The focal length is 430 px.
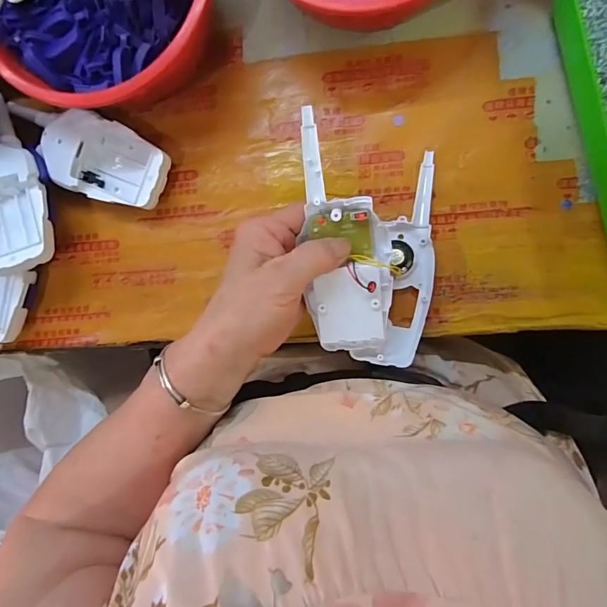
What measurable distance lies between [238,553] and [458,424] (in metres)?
0.15

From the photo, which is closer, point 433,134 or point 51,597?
point 51,597

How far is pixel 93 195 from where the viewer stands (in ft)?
1.14

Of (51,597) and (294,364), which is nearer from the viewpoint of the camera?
(51,597)

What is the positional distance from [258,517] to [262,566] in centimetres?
2.2

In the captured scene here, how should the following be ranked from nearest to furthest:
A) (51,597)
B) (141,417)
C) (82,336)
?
(51,597) → (141,417) → (82,336)

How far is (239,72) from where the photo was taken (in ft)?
1.17

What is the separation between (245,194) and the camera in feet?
1.19

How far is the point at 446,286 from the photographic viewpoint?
34.3 cm

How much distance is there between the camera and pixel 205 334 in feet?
0.89

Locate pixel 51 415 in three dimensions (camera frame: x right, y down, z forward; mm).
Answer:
(-274, 121, 463)

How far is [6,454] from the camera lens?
0.60 meters

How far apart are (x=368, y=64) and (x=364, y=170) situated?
0.274 ft

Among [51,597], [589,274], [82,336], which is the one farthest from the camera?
[82,336]

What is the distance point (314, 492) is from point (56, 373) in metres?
0.36

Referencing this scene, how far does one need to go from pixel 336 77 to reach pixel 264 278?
194 millimetres

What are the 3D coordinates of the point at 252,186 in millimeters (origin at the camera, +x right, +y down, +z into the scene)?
(-43, -98, 360)

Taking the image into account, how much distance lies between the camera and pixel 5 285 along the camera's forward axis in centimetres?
37.0

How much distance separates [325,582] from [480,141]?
0.32 meters

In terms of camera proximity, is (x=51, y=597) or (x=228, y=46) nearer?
(x=51, y=597)

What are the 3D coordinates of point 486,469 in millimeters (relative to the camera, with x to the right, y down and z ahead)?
(95, 87, 223)

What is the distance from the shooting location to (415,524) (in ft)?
0.68

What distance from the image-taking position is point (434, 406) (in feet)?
0.92
